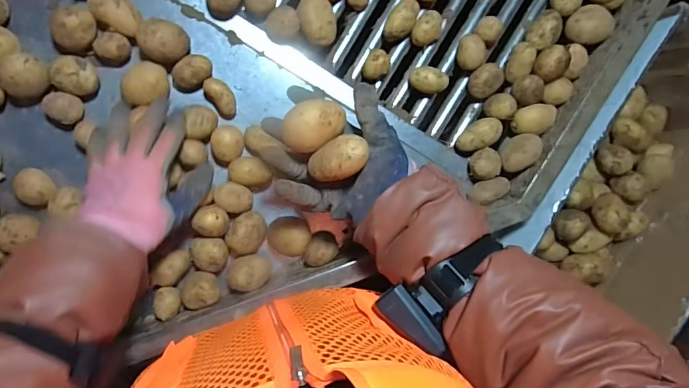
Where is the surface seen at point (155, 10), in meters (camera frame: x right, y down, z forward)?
(-0.222, -0.215, 0.486)

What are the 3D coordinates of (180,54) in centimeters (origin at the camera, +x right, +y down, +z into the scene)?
(-18.5, -15.7, 46.7)

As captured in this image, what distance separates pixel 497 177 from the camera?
1.784 ft

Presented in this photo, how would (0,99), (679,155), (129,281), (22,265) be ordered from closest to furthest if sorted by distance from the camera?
(22,265) < (129,281) < (0,99) < (679,155)

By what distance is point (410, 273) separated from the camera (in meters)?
0.381

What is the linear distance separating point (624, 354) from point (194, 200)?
15.57 inches

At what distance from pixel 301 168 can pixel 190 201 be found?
0.129 m

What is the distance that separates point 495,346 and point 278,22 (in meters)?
0.393

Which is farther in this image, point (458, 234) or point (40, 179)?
point (40, 179)

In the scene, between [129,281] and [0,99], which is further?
[0,99]

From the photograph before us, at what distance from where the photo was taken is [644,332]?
0.302 m

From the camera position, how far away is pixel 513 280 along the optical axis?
0.337 metres

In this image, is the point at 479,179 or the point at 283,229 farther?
the point at 479,179

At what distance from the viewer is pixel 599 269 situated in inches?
26.62

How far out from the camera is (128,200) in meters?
0.401

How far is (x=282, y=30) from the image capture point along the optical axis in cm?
48.0

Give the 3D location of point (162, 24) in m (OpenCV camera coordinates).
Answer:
(-0.197, -0.182, 0.446)

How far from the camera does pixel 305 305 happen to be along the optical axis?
384 millimetres

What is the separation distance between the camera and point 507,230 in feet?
1.892

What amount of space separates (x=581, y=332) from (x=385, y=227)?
169 mm

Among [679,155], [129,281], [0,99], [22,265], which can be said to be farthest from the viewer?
[679,155]

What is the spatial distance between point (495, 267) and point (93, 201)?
37.6 centimetres

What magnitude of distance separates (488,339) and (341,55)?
36.4 centimetres
